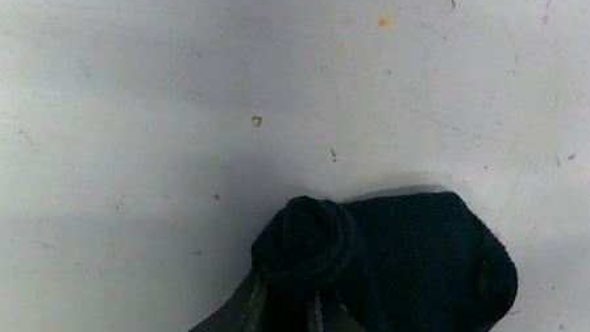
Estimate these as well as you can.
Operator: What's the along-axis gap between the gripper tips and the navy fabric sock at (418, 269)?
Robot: 1.2 cm
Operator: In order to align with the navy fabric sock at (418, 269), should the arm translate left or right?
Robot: right
